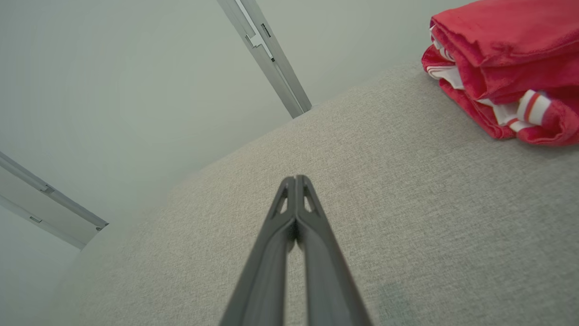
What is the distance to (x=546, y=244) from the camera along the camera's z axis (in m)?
0.13

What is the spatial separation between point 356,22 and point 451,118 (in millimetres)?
479

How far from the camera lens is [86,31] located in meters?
0.57

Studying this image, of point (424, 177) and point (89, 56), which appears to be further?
point (89, 56)

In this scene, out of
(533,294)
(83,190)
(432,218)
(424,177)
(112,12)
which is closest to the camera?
(533,294)

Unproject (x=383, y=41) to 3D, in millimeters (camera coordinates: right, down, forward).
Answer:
(248, -321, 613)

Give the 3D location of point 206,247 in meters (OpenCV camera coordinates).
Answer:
(-0.097, 0.100, 0.271)

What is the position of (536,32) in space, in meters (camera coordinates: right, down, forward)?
(0.160, -0.085, 0.143)

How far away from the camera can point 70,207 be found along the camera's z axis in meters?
0.93

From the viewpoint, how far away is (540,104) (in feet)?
0.49

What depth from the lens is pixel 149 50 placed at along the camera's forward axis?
608 mm

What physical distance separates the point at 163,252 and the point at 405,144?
0.33 meters

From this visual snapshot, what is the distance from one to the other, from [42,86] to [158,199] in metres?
0.57

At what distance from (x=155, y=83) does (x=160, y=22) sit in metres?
0.16

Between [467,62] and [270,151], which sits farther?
[270,151]

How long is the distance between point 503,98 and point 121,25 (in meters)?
0.77

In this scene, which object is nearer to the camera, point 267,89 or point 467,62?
point 467,62

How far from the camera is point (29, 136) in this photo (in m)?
0.74

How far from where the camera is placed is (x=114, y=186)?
2.901ft

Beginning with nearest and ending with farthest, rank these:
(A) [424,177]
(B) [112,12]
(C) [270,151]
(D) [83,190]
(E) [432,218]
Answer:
(E) [432,218]
(A) [424,177]
(C) [270,151]
(B) [112,12]
(D) [83,190]

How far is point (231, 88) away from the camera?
678mm

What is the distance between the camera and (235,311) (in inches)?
2.05

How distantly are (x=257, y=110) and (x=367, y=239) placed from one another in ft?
1.98
